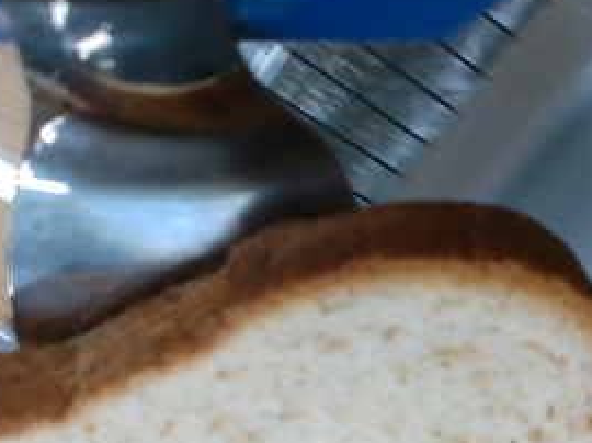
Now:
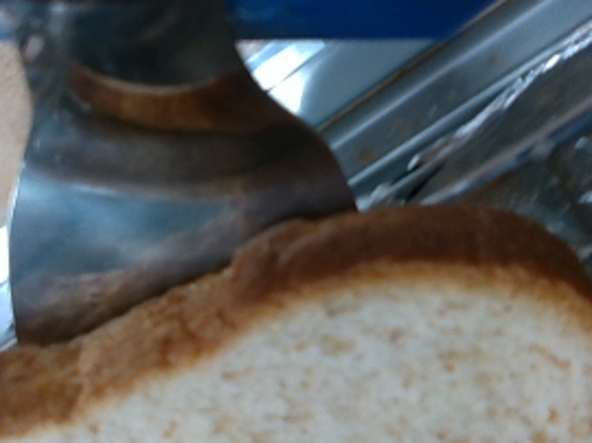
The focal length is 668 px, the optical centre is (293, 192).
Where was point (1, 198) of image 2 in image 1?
hidden
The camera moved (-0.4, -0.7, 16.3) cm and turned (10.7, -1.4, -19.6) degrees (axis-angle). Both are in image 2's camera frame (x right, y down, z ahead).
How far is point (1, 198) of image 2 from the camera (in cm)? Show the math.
Match in image 1: hidden, so can't triangulate
Depth by eye ≈ 25.2 cm
